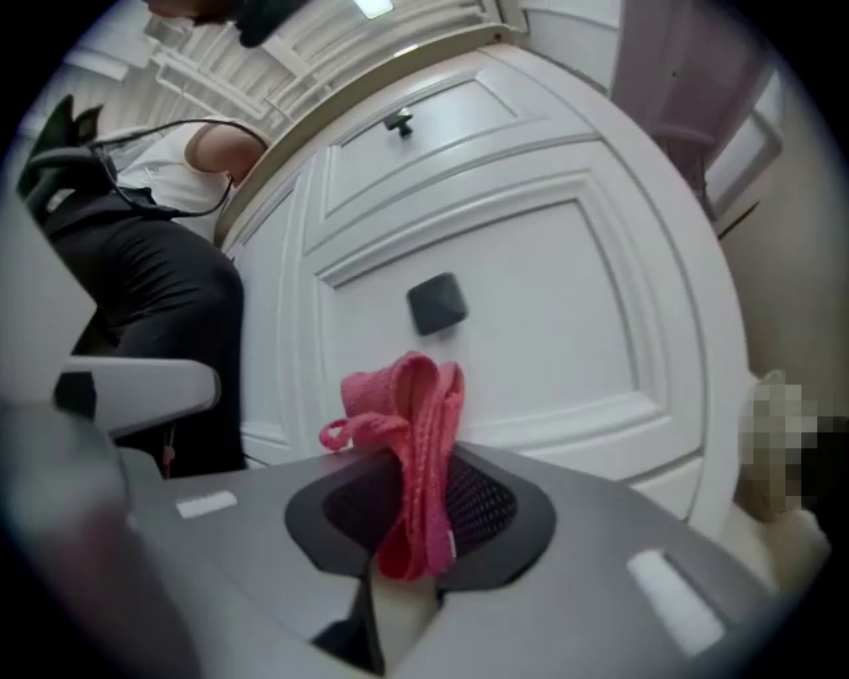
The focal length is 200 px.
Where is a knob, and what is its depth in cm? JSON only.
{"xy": [437, 304], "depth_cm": 10.6}
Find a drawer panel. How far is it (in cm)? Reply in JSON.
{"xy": [531, 318], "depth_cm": 10.2}
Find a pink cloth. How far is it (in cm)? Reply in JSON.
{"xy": [406, 451], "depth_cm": 8.7}
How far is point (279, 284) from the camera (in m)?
0.199
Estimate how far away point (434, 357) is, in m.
0.121
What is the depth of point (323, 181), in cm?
19.4
